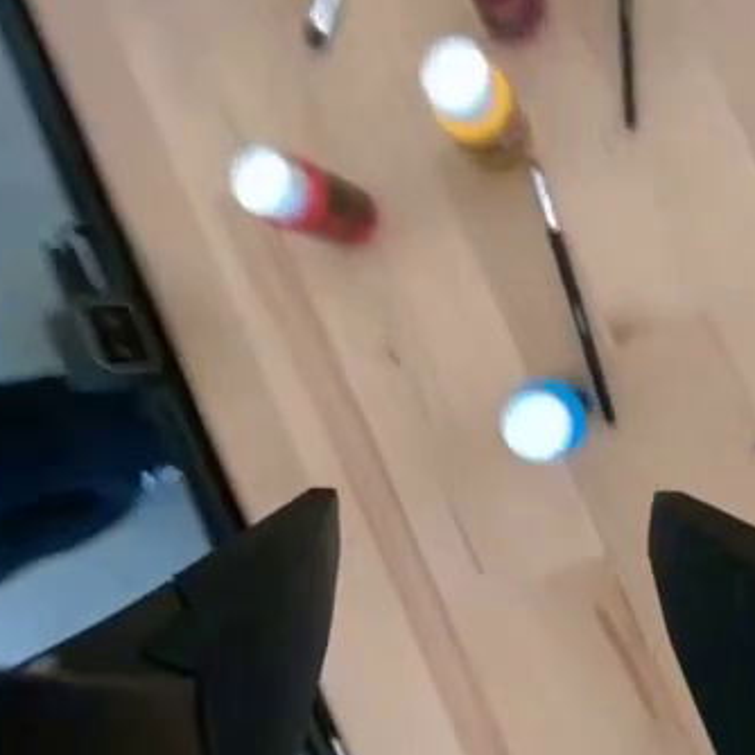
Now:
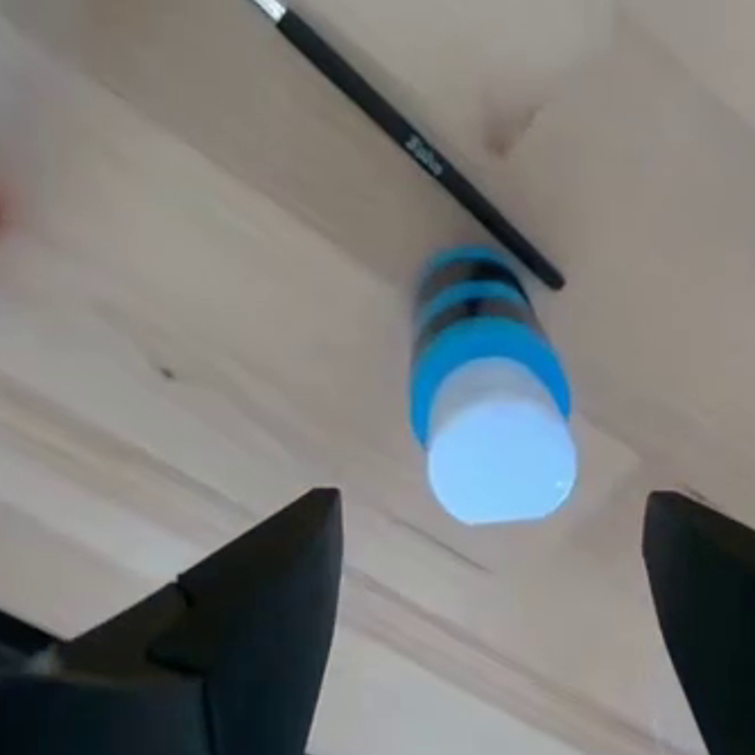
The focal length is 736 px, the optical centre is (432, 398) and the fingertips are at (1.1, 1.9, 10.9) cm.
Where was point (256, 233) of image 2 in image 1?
[480, 315]
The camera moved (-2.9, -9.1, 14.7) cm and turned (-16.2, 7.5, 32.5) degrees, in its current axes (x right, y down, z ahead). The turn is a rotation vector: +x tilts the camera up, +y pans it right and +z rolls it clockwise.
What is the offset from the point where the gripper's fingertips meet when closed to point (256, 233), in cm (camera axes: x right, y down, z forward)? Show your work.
In image 1: (480, 315)
Lens distortion: small
Corrected for the turn = (480, 315) rotated by (16.2, -7.5, -32.5) degrees = (270, 115)
Disparity in y = 115 - 233 = -118 px
Pixels from centre = 115 - 398 = -283 px
Depth = (focal length * move down - pixels from centre * move ahead) / disparity = (736 * (-9.1) - (-283) * 14.7) / (-118) = (-6697.6 - (-4160.1)) / (-118) = -2537.5 / (-118) = 21.5 cm
Right of the camera = (x - centre x) * depth / focal length = (256 - 432) * 21.5 / 736 = -5.1 cm
Down from the camera = (y - centre y) * depth / focal length = (233 - 398) * 21.5 / 736 = -4.8 cm
Offset = (right, down, depth) - fingertips = (-5.1, -4.8, 21.5) - (1.1, 1.9, 10.9) = (-6.2, -6.7, 10.6) cm
Between the fingers? no
